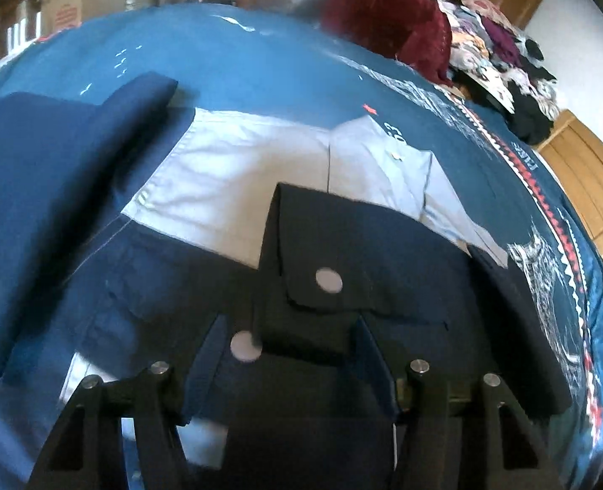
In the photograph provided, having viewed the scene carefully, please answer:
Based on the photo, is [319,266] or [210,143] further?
[210,143]

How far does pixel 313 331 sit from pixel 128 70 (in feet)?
1.06

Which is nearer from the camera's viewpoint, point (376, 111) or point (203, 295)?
point (203, 295)

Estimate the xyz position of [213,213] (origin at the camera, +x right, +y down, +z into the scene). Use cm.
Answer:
(-5.2, -1.9, 14.8)

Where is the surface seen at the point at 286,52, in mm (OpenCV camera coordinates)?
(-24, -346, 373)

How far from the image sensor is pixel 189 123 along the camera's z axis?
0.603 feet

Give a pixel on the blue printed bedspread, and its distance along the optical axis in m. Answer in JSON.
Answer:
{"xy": [253, 54], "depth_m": 0.314}

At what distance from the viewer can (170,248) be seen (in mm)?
127

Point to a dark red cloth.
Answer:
(388, 16)

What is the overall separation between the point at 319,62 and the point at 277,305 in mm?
460

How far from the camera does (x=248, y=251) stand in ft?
0.47

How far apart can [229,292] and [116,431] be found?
88 millimetres

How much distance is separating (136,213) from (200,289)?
2.44 inches

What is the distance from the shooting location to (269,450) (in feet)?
0.29

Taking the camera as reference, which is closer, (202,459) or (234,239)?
(202,459)

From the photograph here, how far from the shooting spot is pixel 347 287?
144mm

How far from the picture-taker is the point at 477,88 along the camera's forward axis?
936mm

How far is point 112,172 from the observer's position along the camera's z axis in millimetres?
133

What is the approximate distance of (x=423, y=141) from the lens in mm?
340
